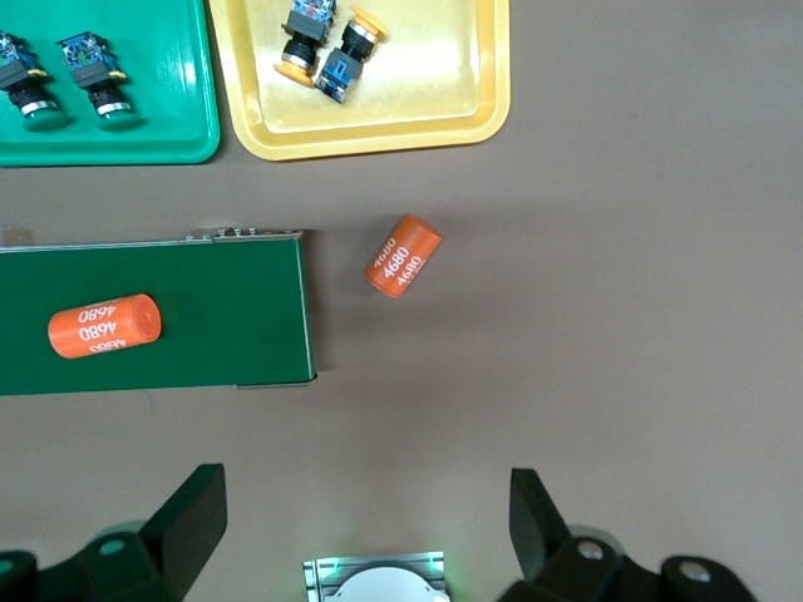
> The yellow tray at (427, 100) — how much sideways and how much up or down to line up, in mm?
The move is 37 millimeters right and 223 millimeters up.
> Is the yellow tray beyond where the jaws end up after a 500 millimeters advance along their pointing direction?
no
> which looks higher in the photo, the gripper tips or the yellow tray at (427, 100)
The yellow tray at (427, 100) is higher in the photo.
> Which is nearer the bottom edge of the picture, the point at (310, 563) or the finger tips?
The point at (310, 563) is nearer the bottom of the picture than the finger tips.
